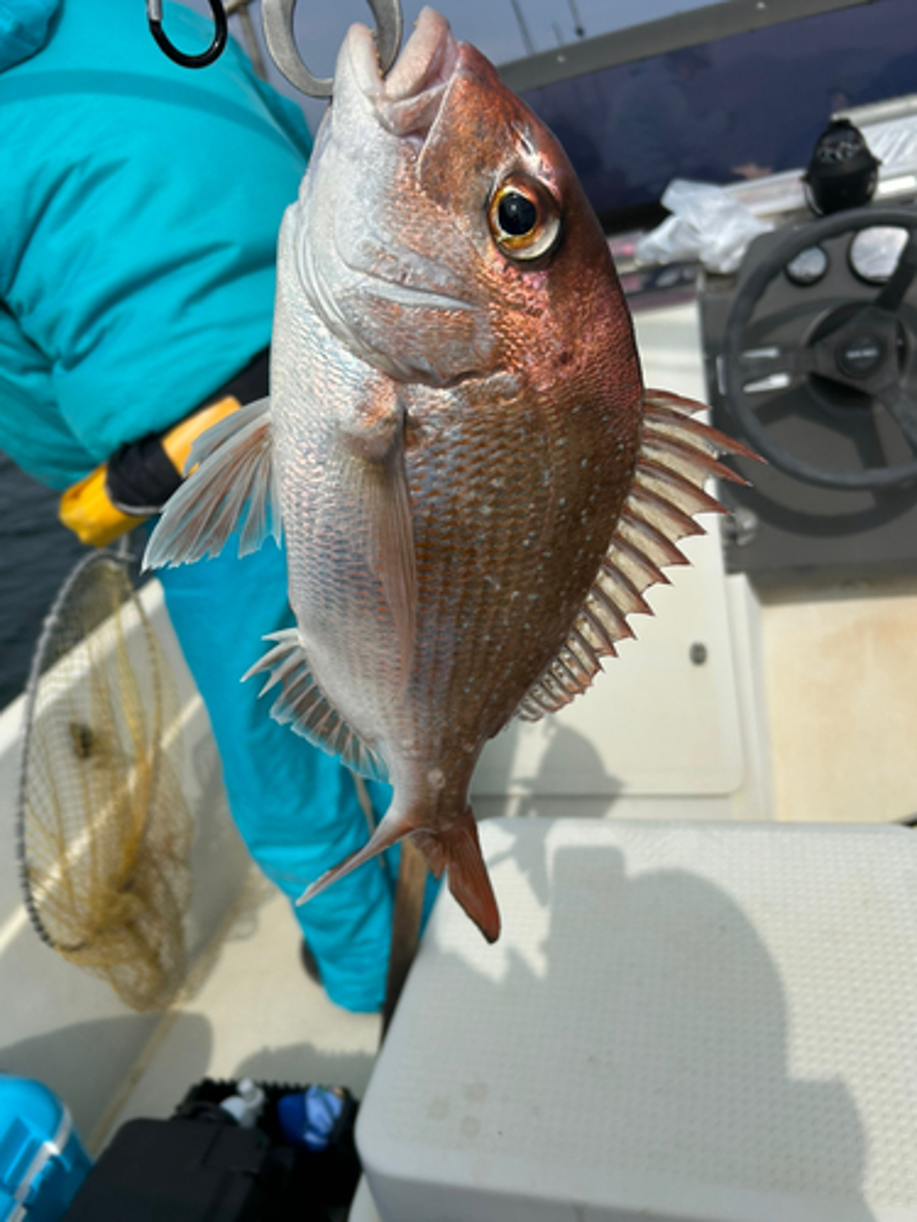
1. From where this photo was taken, how far away is the blue trousers?
A. 1.42 m
B. 3.09 m
C. 0.65 m
D. 0.30 m
A. 1.42 m
2. How far is the blue trousers at pixel 282,771 to the net mesh at pixel 106,790?
A. 0.20 m
B. 0.31 m
C. 0.77 m
D. 0.49 m
B. 0.31 m
3. Guess how far the net mesh is from the lens.
A. 3.35 m
B. 1.53 m
C. 0.70 m
D. 0.32 m
B. 1.53 m
